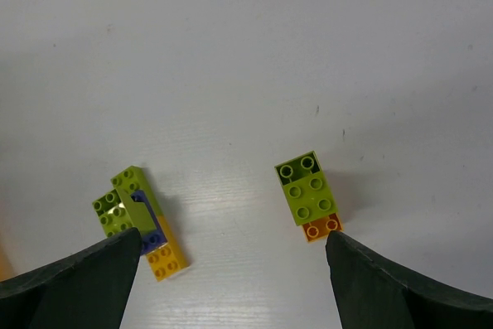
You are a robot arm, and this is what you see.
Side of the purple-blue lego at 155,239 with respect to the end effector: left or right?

Left

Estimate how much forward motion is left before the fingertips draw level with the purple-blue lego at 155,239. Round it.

Roughly 10 centimeters

